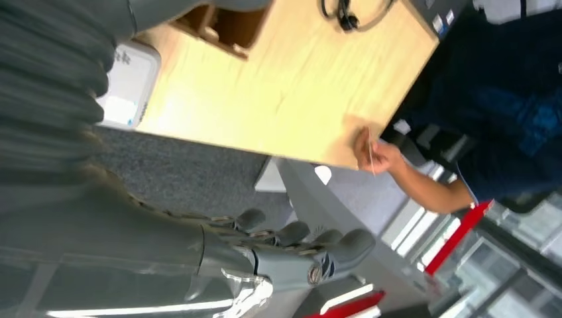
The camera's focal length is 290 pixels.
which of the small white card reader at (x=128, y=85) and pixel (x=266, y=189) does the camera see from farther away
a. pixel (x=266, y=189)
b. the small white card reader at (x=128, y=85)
a. pixel (x=266, y=189)
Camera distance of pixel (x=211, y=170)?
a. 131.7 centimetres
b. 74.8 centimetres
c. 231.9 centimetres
a. 131.7 centimetres
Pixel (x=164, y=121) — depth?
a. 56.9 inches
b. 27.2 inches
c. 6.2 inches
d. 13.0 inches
d. 13.0 inches
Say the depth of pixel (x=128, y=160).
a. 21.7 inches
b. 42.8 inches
b. 42.8 inches
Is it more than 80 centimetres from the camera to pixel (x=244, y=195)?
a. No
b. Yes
b. Yes
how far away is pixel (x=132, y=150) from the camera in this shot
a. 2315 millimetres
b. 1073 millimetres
b. 1073 millimetres
